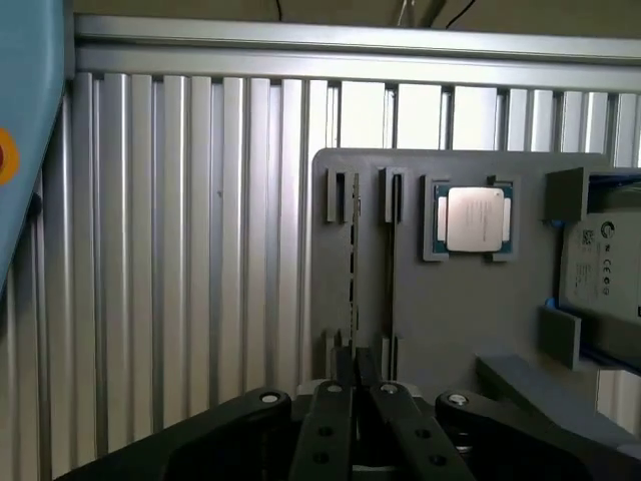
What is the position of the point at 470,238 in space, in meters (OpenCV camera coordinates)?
(0.099, -0.004, 0.258)

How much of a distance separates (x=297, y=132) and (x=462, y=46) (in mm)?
128

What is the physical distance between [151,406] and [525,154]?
315 millimetres

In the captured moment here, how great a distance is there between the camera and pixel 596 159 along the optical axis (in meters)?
0.27

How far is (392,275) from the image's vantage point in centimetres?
26.5

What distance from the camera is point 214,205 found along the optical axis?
0.895 feet

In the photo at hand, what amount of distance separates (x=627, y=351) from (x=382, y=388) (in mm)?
186

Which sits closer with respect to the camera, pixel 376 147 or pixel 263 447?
pixel 263 447

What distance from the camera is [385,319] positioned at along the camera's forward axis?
0.27m

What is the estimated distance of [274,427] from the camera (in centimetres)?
9.7

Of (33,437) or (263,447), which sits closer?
(263,447)

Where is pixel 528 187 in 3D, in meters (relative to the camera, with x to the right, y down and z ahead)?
(0.144, -0.040, 0.271)

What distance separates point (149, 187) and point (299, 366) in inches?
6.40

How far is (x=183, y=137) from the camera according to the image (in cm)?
26.9

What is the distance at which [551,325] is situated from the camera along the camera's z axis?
26.4cm

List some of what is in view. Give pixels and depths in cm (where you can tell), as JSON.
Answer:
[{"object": "square silver chip", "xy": [474, 219], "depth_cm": 25.7}, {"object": "hard drive", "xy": [601, 263], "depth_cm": 23.3}, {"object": "gray holder", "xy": [451, 330], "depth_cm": 27.5}, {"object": "ram", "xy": [353, 251]}, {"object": "table", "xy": [201, 251], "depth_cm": 27.4}]

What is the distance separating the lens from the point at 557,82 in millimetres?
276
